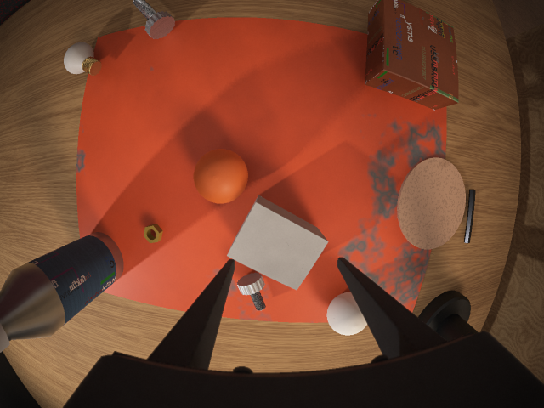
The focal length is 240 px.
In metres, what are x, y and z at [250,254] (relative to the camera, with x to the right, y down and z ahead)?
(-0.016, 0.037, 0.169)

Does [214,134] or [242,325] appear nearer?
[214,134]

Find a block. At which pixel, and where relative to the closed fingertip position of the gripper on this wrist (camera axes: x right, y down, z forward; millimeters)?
(277, 243), offset (-5, -9, 22)

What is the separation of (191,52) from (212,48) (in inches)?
0.82

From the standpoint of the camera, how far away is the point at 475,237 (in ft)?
0.71

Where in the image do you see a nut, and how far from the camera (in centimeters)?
(150, 236), 20.6 centimeters

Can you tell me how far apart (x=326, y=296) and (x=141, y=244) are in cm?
19.4

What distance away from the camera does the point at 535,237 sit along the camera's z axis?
9.67 inches

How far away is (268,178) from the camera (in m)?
0.20

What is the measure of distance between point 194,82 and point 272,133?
0.286 feet

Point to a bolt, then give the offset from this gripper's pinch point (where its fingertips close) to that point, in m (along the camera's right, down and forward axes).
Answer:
(252, 287), offset (-0.026, 0.034, 0.047)

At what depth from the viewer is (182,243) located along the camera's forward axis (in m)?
0.21

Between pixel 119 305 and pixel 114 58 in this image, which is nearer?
pixel 114 58

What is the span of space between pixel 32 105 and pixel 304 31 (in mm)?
359

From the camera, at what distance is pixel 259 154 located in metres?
0.20

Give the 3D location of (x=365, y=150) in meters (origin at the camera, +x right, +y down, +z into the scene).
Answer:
(0.086, -0.048, 0.200)

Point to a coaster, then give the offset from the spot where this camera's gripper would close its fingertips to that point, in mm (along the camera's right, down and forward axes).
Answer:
(431,203), offset (154, -38, 58)

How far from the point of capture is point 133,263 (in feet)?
0.70

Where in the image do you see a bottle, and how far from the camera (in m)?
[57, 287], 0.117 m

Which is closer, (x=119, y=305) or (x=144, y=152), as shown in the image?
(x=144, y=152)

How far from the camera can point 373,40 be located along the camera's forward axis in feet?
0.55

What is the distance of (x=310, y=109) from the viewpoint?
0.19m

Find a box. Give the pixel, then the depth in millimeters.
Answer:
(411,54), 147 millimeters
